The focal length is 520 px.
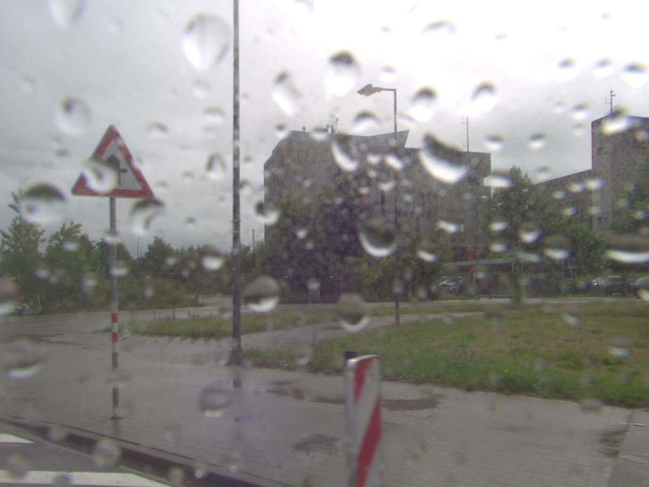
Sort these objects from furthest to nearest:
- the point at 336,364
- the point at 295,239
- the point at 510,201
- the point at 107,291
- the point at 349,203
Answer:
the point at 295,239, the point at 107,291, the point at 510,201, the point at 349,203, the point at 336,364

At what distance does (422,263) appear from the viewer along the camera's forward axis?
1547 inches

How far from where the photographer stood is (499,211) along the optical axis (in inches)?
1117

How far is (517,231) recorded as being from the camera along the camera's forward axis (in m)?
27.8

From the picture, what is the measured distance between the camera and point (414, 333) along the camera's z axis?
46.1 ft

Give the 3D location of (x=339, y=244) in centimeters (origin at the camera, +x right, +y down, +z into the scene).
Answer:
(66, 8, 2312)

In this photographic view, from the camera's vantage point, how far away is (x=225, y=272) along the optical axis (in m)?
68.1

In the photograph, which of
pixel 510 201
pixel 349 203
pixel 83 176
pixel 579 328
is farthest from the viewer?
pixel 510 201

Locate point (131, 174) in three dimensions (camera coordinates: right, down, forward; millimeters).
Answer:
(-2036, -696, 5468)

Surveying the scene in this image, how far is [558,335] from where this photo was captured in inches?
514

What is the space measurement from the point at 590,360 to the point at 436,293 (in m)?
31.5

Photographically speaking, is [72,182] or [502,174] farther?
[502,174]

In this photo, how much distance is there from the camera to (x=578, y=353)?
9.26m

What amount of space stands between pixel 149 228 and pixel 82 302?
25.7 metres

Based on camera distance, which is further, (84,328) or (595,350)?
(84,328)

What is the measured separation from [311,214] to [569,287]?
75.5 feet

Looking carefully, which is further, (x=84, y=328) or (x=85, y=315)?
(x=85, y=315)

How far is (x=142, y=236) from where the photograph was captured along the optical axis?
5838 millimetres

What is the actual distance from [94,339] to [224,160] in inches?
401

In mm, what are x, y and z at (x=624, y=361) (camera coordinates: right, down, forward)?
(5037, 1909, 8893)

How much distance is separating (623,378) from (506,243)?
71.3ft

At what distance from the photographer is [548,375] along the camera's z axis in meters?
6.87

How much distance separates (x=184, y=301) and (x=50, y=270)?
25.5 ft
